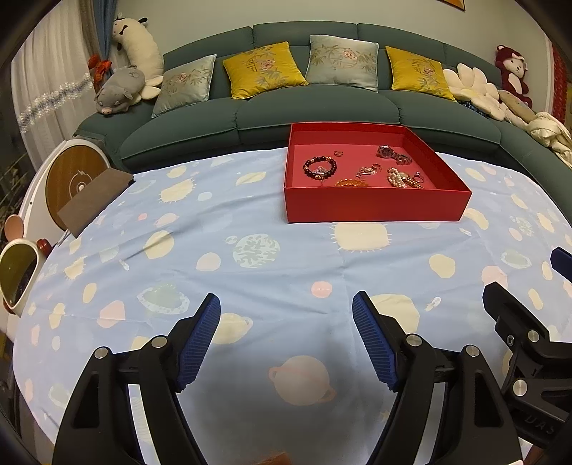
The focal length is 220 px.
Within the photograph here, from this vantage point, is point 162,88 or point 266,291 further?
point 162,88

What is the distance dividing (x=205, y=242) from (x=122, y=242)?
0.506 ft

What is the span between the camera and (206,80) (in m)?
0.998

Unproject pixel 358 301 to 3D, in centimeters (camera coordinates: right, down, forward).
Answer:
(3.6, 3.1, 10.5)

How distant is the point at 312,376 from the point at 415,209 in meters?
0.212

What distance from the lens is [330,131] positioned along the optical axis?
1.284 ft

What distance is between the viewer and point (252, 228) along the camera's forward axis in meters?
0.265

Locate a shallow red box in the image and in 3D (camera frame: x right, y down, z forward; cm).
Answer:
(371, 207), at (9.5, -3.7, 23.6)

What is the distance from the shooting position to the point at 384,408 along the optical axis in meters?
0.117

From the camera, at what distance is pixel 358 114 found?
2.517 ft

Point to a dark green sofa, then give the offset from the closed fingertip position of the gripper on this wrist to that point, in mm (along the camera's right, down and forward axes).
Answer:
(314, 107), offset (112, -575, 653)

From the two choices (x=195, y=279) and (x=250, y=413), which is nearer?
(x=250, y=413)

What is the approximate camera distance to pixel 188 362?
67 millimetres

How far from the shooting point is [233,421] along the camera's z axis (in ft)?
0.397

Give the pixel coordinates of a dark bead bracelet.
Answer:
(319, 167)

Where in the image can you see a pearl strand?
[396,178]

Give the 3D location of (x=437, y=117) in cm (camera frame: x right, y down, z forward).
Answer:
(67.9, -55.8, 71.5)

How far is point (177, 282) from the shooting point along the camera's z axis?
218 millimetres

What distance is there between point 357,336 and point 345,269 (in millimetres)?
68

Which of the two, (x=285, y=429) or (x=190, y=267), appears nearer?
(x=285, y=429)

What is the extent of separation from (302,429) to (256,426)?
0.034 m

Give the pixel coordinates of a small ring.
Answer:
(339,153)

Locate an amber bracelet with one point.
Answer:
(351, 183)
